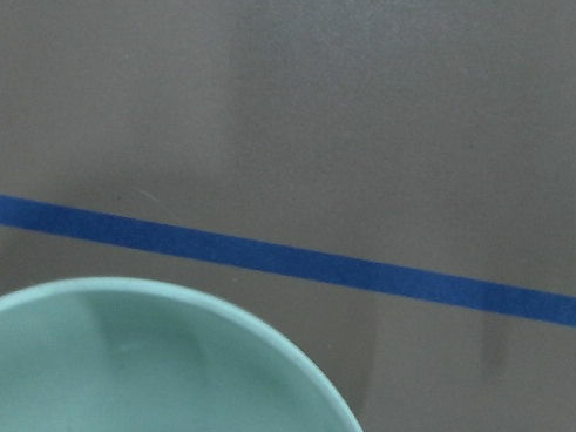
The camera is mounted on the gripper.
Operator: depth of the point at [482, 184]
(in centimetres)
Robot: 18.0 cm
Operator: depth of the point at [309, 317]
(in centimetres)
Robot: 18.3 cm
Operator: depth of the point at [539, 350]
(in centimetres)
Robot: 18.1 cm
